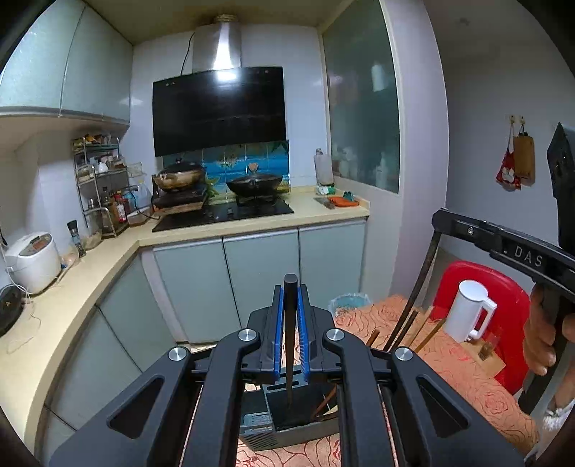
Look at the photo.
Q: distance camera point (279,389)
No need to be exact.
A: approximately 23 cm
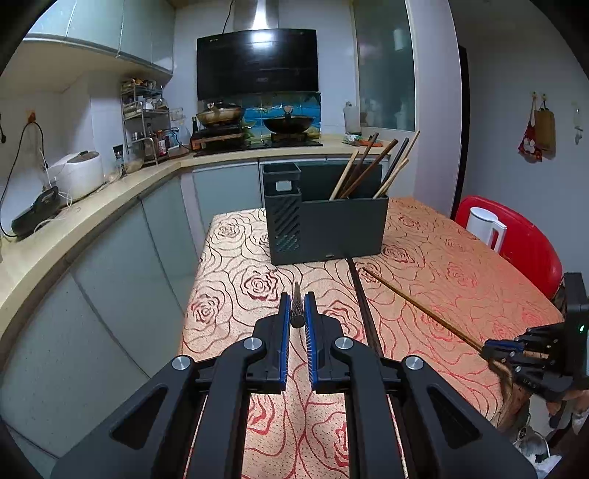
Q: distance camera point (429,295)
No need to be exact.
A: approximately 31 cm
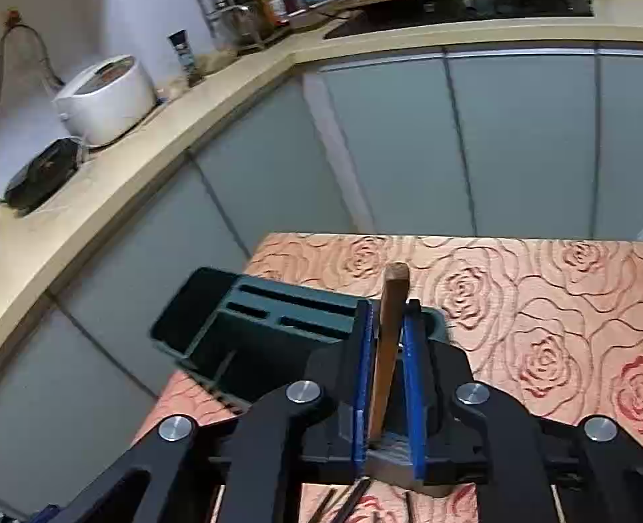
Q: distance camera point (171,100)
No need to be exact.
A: approximately 112 cm
